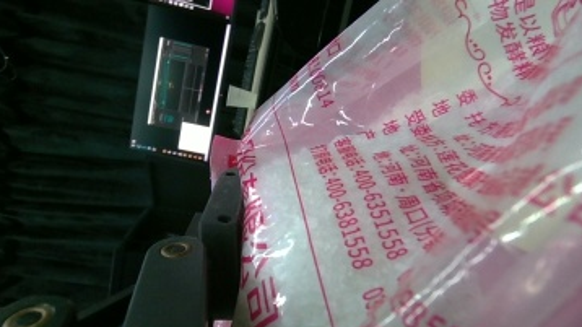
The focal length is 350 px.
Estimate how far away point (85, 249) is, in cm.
224.5
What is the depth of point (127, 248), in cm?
154.0
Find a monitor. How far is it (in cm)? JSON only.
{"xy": [187, 33], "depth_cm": 177.6}
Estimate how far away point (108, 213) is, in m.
2.223
